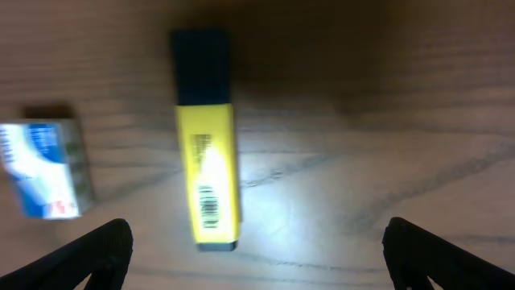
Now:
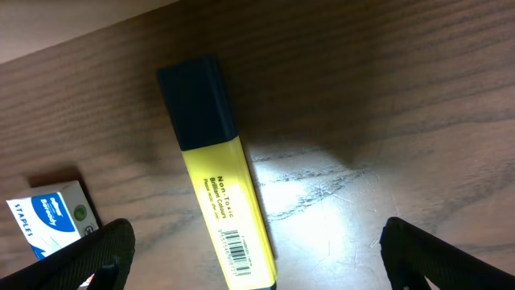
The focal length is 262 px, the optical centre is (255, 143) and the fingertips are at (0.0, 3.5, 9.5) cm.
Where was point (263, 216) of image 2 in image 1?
[237, 180]
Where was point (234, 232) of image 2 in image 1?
[210, 187]
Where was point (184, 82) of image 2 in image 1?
[193, 46]
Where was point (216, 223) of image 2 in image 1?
[195, 176]
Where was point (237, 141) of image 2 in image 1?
[230, 107]
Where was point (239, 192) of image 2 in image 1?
[221, 153]
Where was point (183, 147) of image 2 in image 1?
[180, 102]
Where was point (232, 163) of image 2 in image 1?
[221, 125]
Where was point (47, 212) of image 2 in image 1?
[41, 141]
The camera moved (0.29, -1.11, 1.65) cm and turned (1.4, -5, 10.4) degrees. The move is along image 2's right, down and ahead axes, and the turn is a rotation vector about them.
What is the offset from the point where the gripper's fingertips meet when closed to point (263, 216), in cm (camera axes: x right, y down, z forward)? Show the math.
Same point in image 1: (237, 180)
Lens distortion: small
Without the rotation = (237, 180) rotated by (-1.4, 5, -10.4) degrees = (267, 187)
Parallax in y = 187 - 216 = -29 px
Pixels from centre = 187 - 143 = 44 px
Depth = (focal length · move down - pixels from centre · move ahead) / parallax = (262 · (-1.11) - 44 · 1.65) / (-29) = (-290.82 - 72.6) / (-29) = -363.42 / (-29) = 12.5 cm
Right of the camera = (x - centre x) · depth / focal length = (263 - 255) · 12.5 / 262 = 0.4 cm
Down from the camera = (y - centre y) · depth / focal length = (216 - 143) · 12.5 / 262 = 3.5 cm
Offset = (right, down, depth) - fingertips = (0.4, 3.5, 12.5) - (0.0, 3.5, 9.5) = (0.4, 0.0, 3.0) cm
Is that point where the fingertips would close? no
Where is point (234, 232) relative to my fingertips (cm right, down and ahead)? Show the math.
Same point in image 1: (210, 187)
Lens distortion: small
Without the rotation = (210, 187) rotated by (-1.4, 5, -10.4) degrees = (242, 198)
Parallax in y = 198 - 232 = -34 px
Pixels from centre = 198 - 143 = 55 px
Depth = (focal length · move down - pixels from centre · move ahead) / parallax = (262 · (-1.11) - 55 · 1.65) / (-34) = (-290.82 - 90.75) / (-34) = -381.57 / (-34) = 11.2 cm
Right of the camera = (x - centre x) · depth / focal length = (234 - 255) · 11.2 / 262 = -0.9 cm
Down from the camera = (y - centre y) · depth / focal length = (232 - 143) · 11.2 / 262 = 3.8 cm
Offset = (right, down, depth) - fingertips = (-0.9, 3.8, 11.2) - (0.0, 3.5, 9.5) = (-0.9, 0.3, 1.7) cm
Is that point where the fingertips would close? maybe
